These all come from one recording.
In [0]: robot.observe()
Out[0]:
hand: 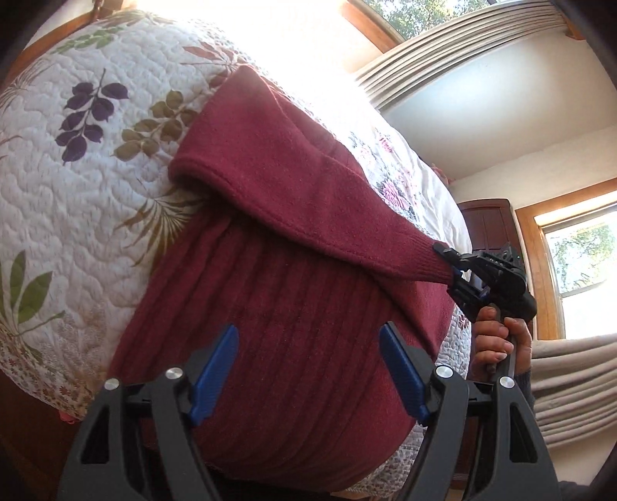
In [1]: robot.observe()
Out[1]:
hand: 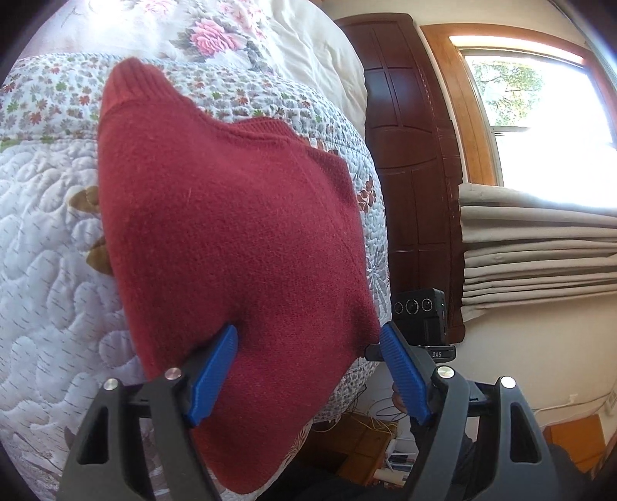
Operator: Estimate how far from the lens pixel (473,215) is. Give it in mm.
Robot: 759
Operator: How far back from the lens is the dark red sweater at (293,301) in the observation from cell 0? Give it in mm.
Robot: 195
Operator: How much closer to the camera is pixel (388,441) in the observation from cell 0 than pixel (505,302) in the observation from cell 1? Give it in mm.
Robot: 486
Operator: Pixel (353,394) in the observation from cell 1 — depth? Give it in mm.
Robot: 517
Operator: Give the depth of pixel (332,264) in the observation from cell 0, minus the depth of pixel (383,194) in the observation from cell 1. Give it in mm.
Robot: -712
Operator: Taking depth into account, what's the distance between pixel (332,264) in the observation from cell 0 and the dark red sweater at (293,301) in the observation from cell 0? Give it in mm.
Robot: 57
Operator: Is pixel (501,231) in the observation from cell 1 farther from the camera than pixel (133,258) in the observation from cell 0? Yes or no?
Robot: Yes.
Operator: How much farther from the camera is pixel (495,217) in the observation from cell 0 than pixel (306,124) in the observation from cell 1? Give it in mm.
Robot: 932
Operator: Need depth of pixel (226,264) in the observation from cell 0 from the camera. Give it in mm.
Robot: 172
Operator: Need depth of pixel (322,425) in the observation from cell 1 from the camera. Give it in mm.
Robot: 1090
